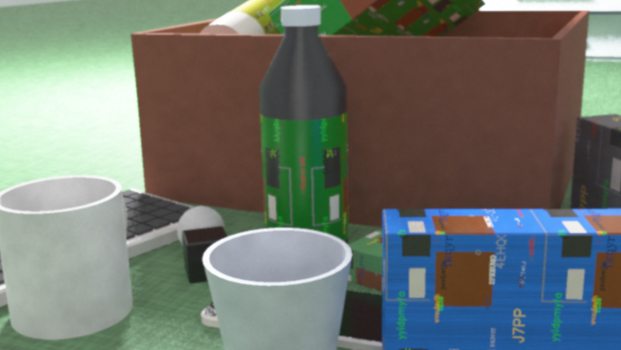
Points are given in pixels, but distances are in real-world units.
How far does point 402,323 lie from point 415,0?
430 mm

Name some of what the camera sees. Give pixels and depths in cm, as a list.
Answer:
- mug (64, 255): 47.4 cm
- cup (279, 317): 38.6 cm
- bottle (304, 132): 56.2 cm

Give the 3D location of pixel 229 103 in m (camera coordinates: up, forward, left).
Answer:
(0.068, 0.707, 0.077)

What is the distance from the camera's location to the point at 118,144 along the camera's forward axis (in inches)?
39.78

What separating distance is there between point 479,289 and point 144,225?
1.126ft

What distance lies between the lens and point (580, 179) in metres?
0.683

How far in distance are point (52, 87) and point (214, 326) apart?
1.133 meters

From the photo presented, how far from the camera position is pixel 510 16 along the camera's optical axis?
86.8 centimetres

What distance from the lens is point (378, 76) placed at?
641 millimetres

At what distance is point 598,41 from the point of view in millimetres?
1621

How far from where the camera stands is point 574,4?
153.7cm

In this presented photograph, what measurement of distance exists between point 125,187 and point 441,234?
51.0 centimetres

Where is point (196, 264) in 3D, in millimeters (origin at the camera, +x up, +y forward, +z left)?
(-68, 564, 87)

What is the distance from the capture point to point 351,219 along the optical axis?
68.8 cm

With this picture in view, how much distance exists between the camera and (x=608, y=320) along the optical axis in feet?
1.293

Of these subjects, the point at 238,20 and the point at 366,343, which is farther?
the point at 238,20
